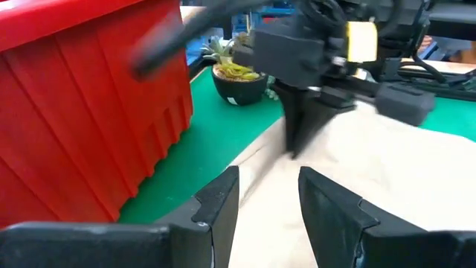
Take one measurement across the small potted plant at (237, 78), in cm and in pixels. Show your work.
Physical size ~ 13.0 cm
Edge pixels: (210, 43), (256, 102)
Size in pixels = sqrt((256 - 210)**2 + (102 - 43)**2) = 75 px
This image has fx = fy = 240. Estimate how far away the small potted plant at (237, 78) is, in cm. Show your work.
Depth = focal length * physical size / size in pixels = 240 * 13.0 / 75 = 41.6 cm
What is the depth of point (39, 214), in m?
0.17
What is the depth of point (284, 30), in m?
0.21
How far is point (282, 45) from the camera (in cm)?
20.4
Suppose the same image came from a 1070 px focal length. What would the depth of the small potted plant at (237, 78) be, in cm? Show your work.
Depth = focal length * physical size / size in pixels = 1070 * 13.0 / 75 = 185.5 cm
